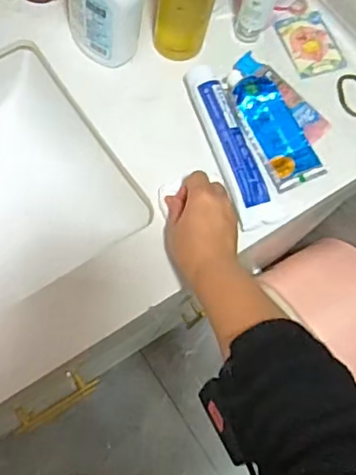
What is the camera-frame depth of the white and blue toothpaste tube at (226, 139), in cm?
62.6
